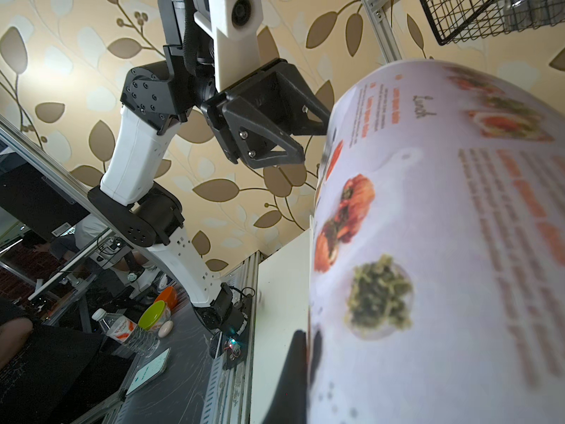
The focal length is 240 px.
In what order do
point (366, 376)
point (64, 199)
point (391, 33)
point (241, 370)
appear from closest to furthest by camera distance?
point (366, 376), point (241, 370), point (391, 33), point (64, 199)

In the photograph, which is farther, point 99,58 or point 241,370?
point 99,58

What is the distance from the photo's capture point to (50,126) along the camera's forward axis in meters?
0.79

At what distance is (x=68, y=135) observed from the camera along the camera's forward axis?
80.3 cm

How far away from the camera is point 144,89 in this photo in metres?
0.30

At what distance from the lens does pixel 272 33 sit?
69.9 centimetres

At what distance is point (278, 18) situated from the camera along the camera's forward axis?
0.69 metres

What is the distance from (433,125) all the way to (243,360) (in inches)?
25.83

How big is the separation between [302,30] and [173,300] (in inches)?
43.38

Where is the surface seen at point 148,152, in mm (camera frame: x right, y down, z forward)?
(-196, -82, 372)

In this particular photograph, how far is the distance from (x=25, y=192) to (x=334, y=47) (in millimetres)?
1124

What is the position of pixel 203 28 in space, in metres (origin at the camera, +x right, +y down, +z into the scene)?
(-0.067, -0.148, 0.211)

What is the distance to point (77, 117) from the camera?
0.78 metres

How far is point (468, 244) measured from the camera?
0.04 metres

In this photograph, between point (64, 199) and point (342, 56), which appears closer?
point (342, 56)

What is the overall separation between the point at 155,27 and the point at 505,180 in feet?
2.90

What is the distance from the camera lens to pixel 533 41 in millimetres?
311

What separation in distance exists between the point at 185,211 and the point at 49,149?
1.409ft

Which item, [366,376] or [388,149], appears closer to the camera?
[366,376]

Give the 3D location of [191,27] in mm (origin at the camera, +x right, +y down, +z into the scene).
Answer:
(-78, -152, 215)

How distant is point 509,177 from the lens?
4.8 centimetres

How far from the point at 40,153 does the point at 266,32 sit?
77.8cm

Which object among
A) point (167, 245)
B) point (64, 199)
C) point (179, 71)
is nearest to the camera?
point (179, 71)
